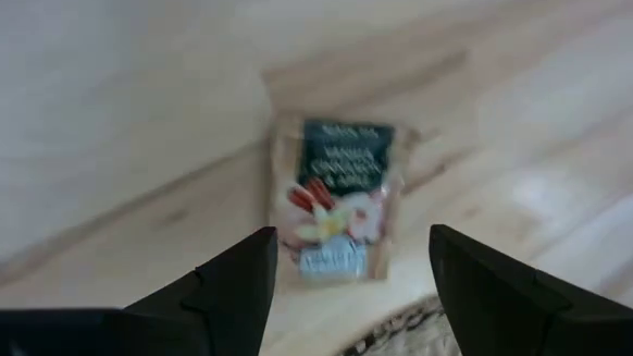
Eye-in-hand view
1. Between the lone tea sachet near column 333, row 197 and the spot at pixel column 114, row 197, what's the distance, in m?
0.078 meters or so.
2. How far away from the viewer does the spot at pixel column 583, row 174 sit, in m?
0.210 meters.
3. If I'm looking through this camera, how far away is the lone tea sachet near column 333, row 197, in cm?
Looks like 14.4 centimeters.
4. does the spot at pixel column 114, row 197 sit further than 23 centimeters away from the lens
No
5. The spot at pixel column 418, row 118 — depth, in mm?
Its depth is about 149 millimeters.
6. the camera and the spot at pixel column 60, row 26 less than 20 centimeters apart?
Yes
